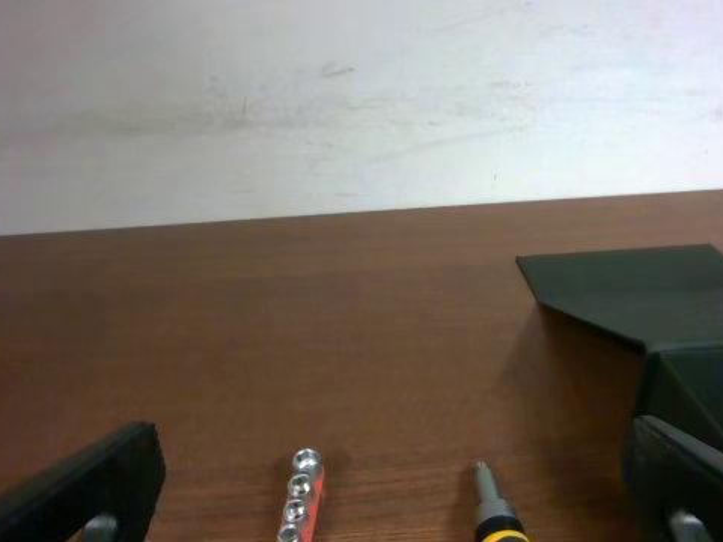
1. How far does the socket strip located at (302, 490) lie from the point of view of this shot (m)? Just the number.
0.261
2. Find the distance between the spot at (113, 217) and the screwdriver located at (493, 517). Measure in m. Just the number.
0.590
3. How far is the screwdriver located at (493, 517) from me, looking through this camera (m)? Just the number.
0.233
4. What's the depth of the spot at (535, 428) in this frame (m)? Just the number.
0.306
